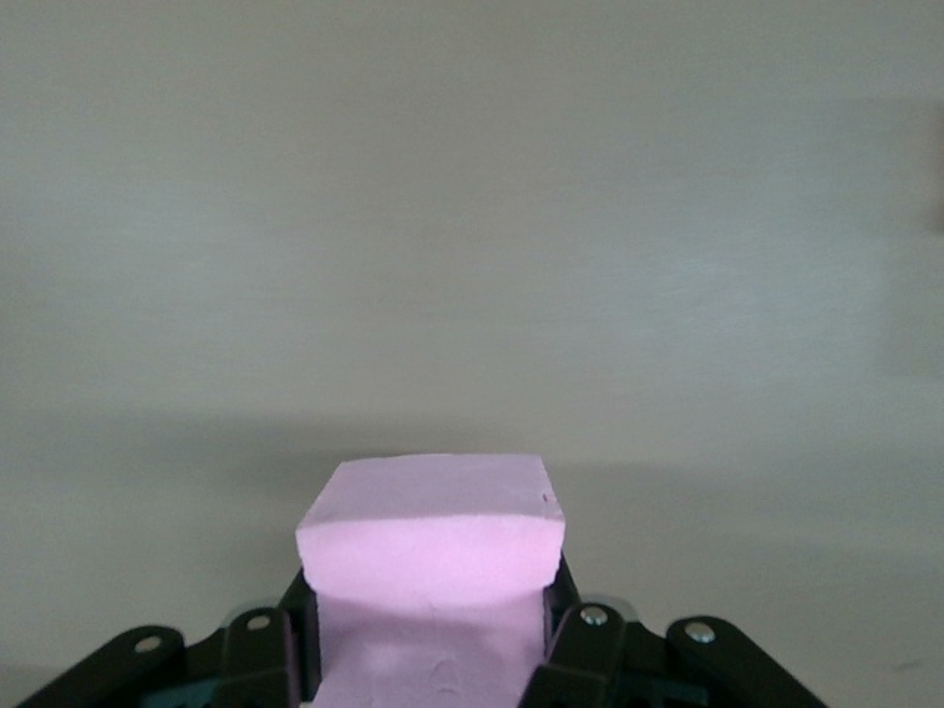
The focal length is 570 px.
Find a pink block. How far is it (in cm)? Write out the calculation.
Position in the image: (431, 552)
Endpoints: (309, 581), (550, 581)
Apparent span = 550 - 309 = 241 px
Real span ≈ 5.4 cm
Distance = focal length · real span / apparent span = 570 · 5.4 / 241 = 12.8 cm
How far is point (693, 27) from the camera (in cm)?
26.9
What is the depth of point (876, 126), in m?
0.264
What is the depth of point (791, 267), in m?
0.264
